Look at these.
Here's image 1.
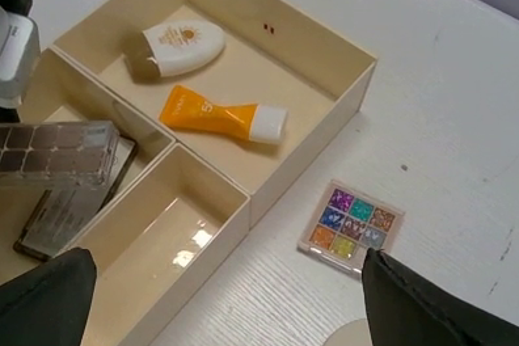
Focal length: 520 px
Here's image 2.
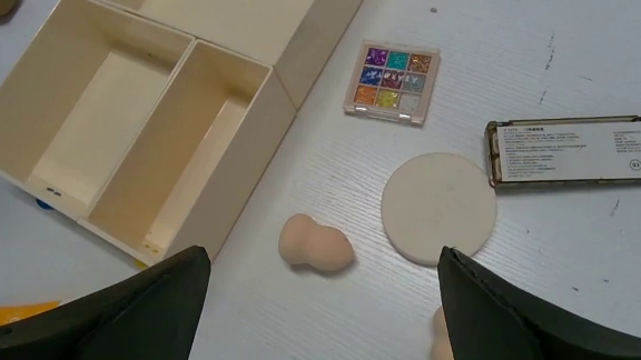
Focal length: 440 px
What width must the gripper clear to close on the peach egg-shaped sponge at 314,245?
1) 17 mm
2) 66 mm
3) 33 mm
3)
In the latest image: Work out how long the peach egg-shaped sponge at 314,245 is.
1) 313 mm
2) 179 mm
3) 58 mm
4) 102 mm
3)
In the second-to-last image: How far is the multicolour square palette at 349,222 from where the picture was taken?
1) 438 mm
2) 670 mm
1)
